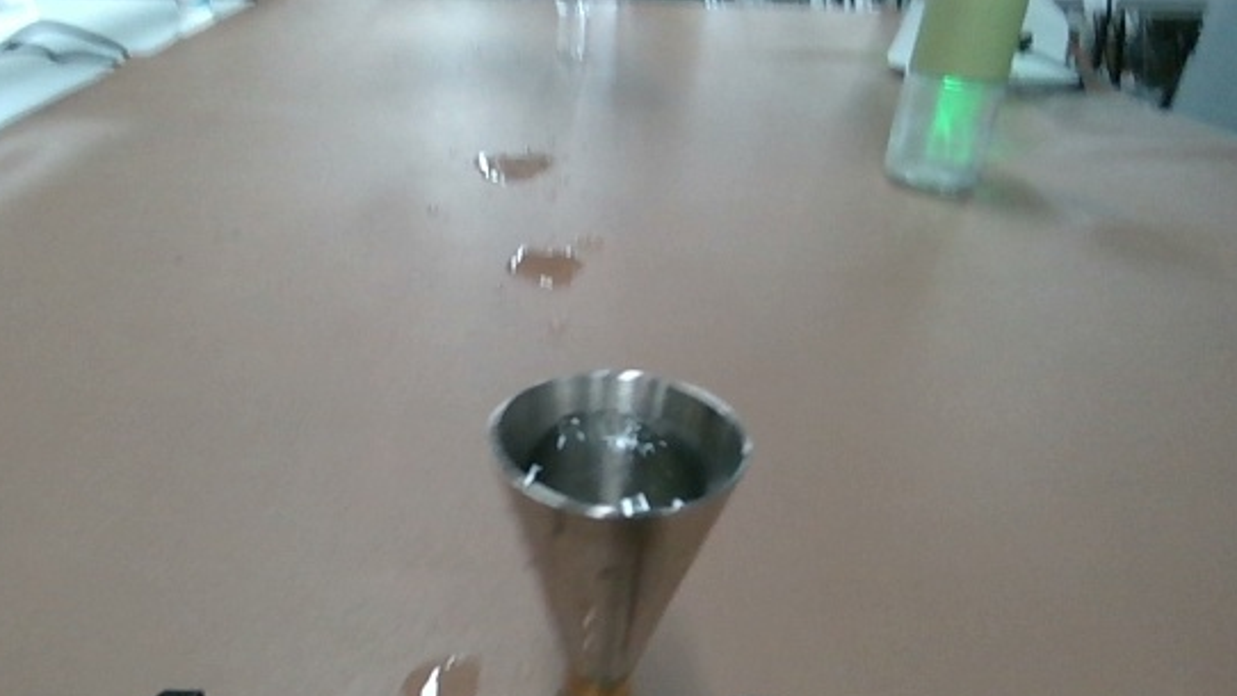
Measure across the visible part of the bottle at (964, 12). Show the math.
Actual span ≈ 7.0 cm
Edges: (925, 2), (1021, 28)
Span in pixels = √((1021 - 925)² + (28 - 2)²) = 99 px
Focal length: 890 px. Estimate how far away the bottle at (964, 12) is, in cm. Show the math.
Distance = focal length × actual span / span in pixels = 890 × 7.0 / 99 = 62.9 cm
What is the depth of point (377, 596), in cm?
29.5
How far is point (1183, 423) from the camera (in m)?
0.405
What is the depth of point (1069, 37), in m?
1.055
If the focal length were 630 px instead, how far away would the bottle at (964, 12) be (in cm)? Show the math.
Distance = focal length × actual span / span in pixels = 630 × 7.0 / 99 = 44.5 cm
